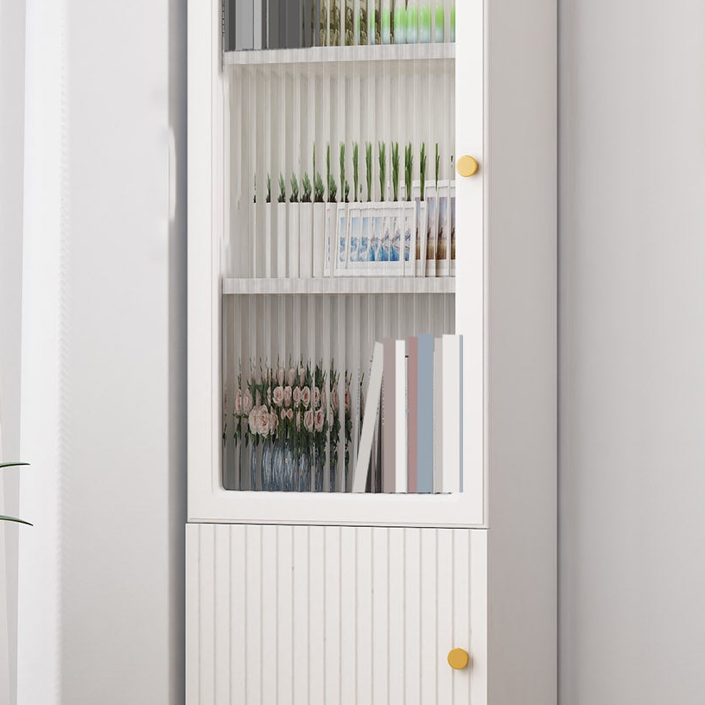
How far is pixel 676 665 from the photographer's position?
6145 mm

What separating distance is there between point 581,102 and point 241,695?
1339 millimetres

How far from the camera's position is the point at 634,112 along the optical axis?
20.3 feet

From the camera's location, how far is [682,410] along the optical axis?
6.15 metres

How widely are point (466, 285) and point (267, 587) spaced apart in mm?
650

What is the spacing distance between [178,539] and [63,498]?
234 millimetres

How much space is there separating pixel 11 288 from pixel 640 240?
120 centimetres

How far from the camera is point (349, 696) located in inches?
226

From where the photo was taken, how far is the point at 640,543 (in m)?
6.17

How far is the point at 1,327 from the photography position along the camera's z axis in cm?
595

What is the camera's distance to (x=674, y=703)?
6.14 m

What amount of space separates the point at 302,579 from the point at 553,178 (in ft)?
3.14

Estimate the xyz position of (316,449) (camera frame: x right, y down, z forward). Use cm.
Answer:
(-6, 18, 584)

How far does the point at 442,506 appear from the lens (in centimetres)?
568

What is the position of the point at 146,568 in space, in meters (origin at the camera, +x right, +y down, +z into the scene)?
(-0.37, 0.39, 5.89)

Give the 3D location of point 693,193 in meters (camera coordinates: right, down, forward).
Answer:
(0.65, -0.30, 6.14)

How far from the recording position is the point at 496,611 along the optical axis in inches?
224

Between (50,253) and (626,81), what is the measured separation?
3.77ft
